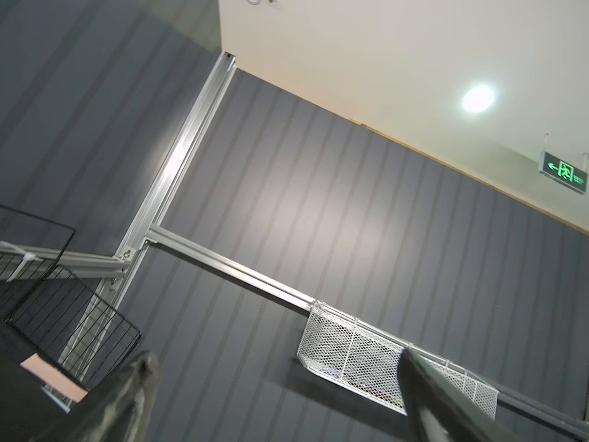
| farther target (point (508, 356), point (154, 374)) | Point (508, 356) |
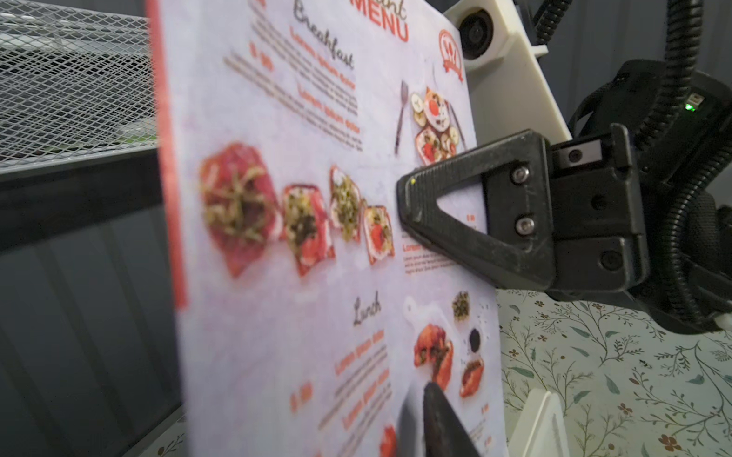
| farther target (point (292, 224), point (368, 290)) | Point (368, 290) |
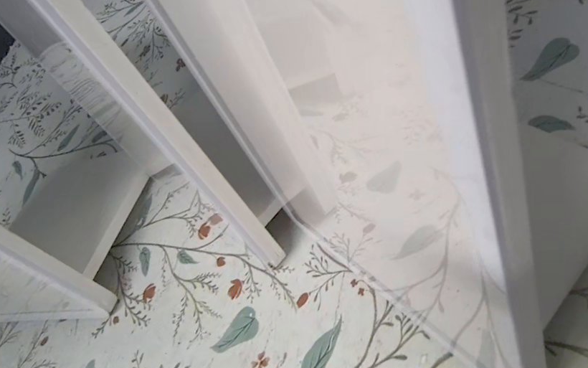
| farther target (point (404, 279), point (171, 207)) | Point (171, 207) |
